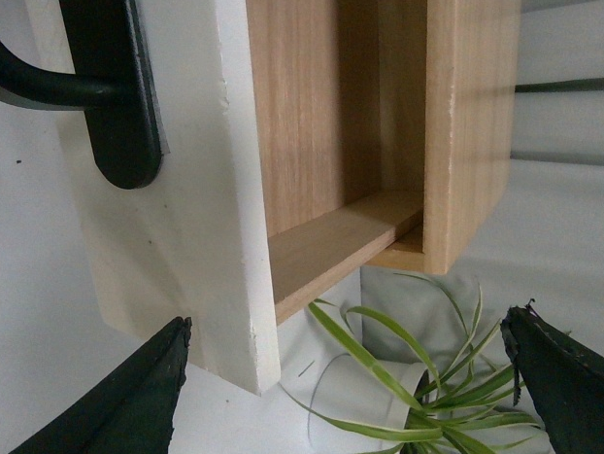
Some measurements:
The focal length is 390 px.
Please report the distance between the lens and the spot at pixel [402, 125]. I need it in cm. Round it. 29 cm or so.
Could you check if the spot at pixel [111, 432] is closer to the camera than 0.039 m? No
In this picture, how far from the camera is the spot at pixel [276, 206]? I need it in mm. It's 204 mm away.
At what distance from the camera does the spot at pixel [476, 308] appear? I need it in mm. The camera is 489 mm from the spot at pixel [476, 308].
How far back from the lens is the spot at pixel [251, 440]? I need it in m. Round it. Around 0.41 m.
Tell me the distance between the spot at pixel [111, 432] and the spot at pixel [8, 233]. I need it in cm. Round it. 20 cm or so.
